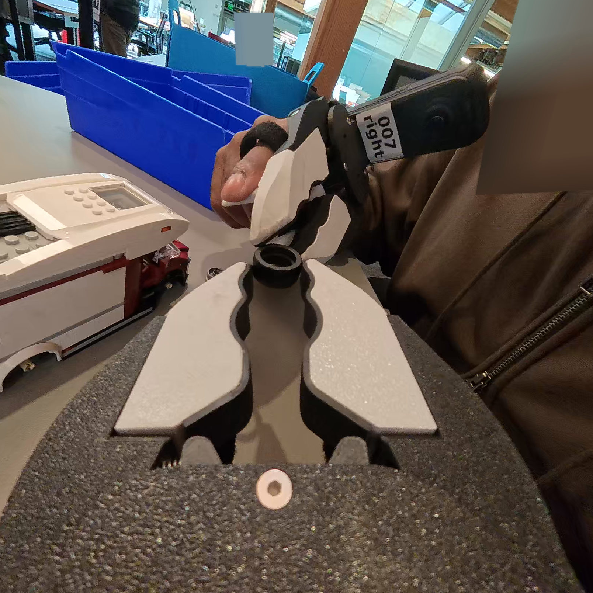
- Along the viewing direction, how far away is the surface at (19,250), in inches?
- Close to 4.9 inches.
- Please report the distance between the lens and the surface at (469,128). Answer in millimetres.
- It's 186 millimetres away.
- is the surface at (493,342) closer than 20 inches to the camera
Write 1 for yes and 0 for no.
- 1
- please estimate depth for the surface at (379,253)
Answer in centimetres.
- I'd estimate 42.7 centimetres.
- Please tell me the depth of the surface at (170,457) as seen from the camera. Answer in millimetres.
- 63 millimetres or so.
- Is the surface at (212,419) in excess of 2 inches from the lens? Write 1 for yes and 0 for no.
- 1
